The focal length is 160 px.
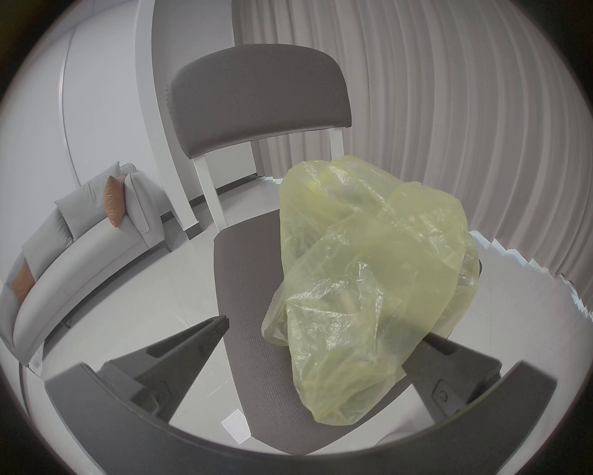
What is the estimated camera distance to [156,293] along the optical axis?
0.71 metres

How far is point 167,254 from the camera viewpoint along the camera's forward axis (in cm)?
100.1

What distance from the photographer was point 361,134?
3.451 feet

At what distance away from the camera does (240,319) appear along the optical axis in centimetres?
15.6

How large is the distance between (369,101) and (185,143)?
4.231 feet

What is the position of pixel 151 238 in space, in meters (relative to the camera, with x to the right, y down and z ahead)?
(-1.006, 0.005, 0.853)

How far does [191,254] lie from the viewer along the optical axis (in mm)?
973

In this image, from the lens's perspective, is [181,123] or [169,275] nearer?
[181,123]

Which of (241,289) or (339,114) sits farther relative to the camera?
(339,114)

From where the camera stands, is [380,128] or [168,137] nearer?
[380,128]

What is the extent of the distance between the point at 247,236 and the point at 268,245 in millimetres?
52

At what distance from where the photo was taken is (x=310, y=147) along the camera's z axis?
138.5cm

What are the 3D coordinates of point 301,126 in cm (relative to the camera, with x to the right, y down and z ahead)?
(0.8, -23.0, 28.6)

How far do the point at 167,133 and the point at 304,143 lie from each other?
1433 millimetres

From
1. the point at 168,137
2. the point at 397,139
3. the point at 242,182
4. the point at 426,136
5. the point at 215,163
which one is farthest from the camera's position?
the point at 242,182

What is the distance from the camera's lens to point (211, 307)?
0.65 meters

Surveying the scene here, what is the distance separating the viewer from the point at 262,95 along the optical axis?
22.7cm

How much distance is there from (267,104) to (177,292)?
94.0cm

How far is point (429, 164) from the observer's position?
2.682 ft

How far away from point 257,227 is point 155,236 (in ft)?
3.52

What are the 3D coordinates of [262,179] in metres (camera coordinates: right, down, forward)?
(-0.496, -0.839, 2.165)

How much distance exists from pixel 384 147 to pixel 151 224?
1.71 m

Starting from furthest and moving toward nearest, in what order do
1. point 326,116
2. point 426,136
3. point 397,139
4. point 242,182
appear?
point 242,182 > point 397,139 > point 426,136 > point 326,116
